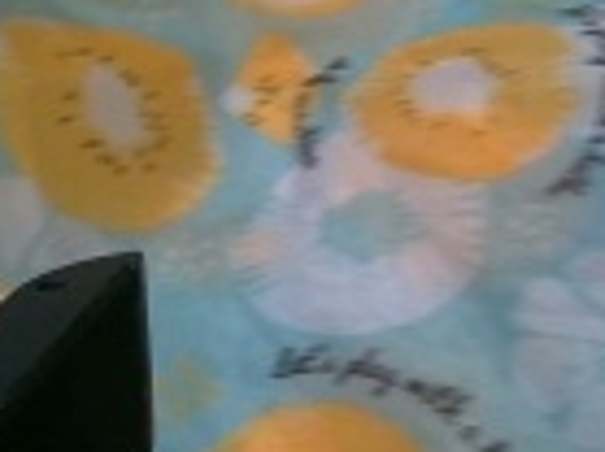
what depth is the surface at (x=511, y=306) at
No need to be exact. 0.16 metres
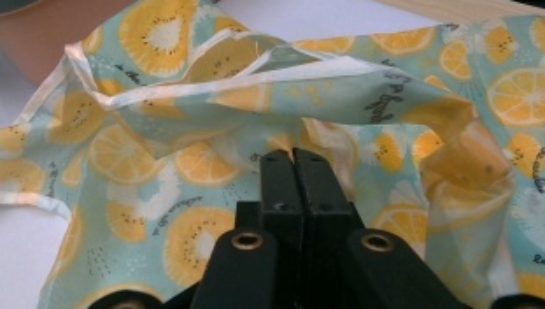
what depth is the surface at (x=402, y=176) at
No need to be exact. 0.22 metres
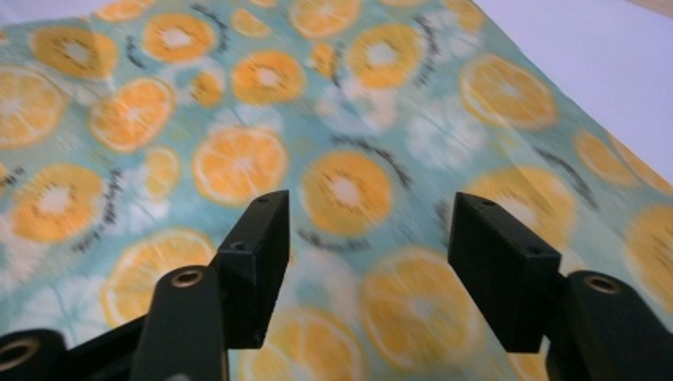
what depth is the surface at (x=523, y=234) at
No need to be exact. 0.08 metres
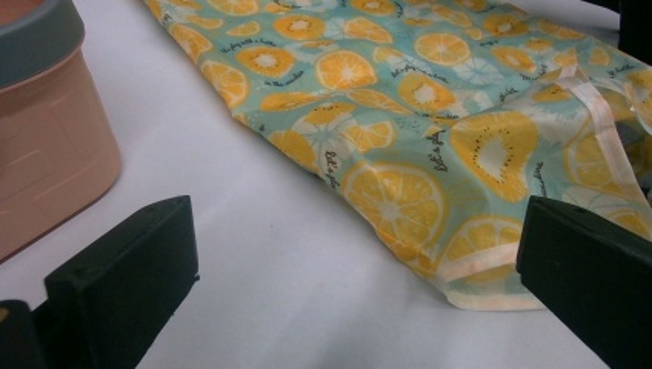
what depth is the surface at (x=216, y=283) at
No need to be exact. 0.15 metres
